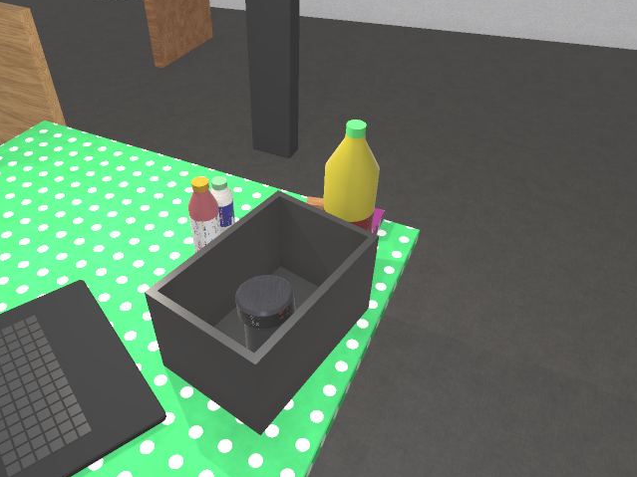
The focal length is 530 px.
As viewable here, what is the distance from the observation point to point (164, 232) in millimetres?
1079

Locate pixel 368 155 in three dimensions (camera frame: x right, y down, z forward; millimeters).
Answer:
(77, -129, 831)

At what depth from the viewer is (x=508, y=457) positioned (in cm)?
142.7

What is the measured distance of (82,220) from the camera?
1098 mm

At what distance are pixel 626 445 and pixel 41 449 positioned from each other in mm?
1453

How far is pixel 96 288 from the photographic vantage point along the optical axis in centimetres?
95.6

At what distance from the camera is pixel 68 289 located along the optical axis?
93.6 cm

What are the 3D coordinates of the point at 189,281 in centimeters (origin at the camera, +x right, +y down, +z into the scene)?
(-19.2, 6.4, 78.5)

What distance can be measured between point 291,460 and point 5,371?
461 mm

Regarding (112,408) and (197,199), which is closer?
(112,408)

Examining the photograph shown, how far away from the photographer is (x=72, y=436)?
0.73 m

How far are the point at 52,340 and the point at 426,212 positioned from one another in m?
1.64

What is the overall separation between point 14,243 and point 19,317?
0.22 metres

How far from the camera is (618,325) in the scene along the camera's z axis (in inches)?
70.50

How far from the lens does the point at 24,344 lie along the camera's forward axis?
0.84m

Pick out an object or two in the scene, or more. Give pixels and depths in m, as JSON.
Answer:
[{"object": "bottle", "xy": [203, 213], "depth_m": 0.940}, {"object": "can", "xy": [265, 302], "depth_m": 0.749}, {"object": "laptop", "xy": [5, 387], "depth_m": 0.781}]

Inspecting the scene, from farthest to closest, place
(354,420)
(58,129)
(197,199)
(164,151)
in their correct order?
(164,151) > (354,420) > (58,129) > (197,199)

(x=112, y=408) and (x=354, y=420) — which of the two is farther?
(x=354, y=420)
